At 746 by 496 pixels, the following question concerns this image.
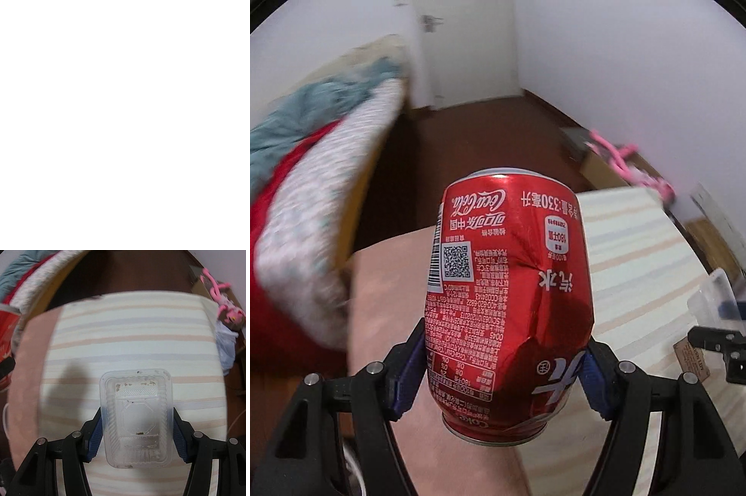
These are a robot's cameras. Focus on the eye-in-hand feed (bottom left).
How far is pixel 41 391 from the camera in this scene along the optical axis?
25.2 cm

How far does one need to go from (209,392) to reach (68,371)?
0.277 m

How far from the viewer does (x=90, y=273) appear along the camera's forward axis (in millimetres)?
1097

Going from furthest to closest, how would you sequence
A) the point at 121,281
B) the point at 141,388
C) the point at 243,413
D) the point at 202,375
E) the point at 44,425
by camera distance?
the point at 121,281 > the point at 243,413 > the point at 44,425 > the point at 202,375 > the point at 141,388

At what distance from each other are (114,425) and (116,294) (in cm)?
30.6

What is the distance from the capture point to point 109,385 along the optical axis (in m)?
0.131

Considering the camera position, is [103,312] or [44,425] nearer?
[44,425]

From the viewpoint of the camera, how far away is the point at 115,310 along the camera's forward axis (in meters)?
0.271

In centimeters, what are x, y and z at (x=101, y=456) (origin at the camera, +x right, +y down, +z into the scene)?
(-4.3, 14.8, 19.1)

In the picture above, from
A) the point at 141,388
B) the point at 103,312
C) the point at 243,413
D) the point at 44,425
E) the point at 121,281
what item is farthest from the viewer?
the point at 121,281

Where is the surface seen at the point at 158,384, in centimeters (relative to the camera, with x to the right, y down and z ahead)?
(3.6, 1.1, 12.5)

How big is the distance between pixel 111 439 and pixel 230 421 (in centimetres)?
75.2

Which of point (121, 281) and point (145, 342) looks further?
point (121, 281)

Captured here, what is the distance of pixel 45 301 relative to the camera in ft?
1.754

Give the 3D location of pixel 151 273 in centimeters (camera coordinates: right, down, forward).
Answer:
(23.5, -95.9, 92.6)

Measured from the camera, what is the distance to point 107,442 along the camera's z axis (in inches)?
4.92

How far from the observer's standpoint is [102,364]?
0.238 metres

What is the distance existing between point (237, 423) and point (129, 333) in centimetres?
78.7

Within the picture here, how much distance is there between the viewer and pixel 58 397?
23.8 cm

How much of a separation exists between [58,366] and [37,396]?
0.095m

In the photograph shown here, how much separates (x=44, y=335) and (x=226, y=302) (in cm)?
88.1

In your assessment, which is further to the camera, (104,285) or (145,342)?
(104,285)

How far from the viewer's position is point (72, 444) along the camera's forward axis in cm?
6.7
